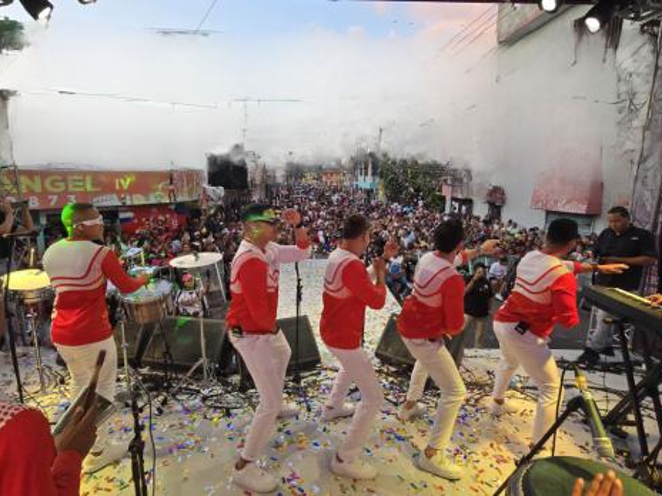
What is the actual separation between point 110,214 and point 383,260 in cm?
2046

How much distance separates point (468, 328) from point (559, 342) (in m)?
2.42

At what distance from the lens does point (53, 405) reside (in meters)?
4.40

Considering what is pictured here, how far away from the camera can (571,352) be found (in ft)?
20.6

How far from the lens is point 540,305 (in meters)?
3.50

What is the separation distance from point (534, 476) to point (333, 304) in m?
1.85

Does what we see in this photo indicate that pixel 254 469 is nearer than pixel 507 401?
Yes

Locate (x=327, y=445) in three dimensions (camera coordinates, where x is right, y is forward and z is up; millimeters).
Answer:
(-39, 3777, -1902)

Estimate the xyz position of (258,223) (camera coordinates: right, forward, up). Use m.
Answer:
(-0.62, 3.36, 0.21)

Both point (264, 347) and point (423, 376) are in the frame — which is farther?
point (423, 376)

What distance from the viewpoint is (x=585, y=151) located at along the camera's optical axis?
1525 centimetres

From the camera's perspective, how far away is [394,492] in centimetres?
322

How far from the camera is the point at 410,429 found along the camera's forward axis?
408 centimetres

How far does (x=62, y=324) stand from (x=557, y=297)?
422 cm

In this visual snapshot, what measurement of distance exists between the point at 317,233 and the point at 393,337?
34.8ft

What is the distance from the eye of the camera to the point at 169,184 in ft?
71.9

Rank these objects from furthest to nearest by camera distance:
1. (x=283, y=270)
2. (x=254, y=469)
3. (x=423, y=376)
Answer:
(x=283, y=270), (x=423, y=376), (x=254, y=469)

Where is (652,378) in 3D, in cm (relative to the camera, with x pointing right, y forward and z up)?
(288, 357, -117)

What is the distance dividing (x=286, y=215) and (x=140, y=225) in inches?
773

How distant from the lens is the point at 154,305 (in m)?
4.52

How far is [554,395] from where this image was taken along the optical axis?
11.6 feet

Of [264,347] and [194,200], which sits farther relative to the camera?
[194,200]

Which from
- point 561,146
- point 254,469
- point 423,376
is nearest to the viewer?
point 254,469
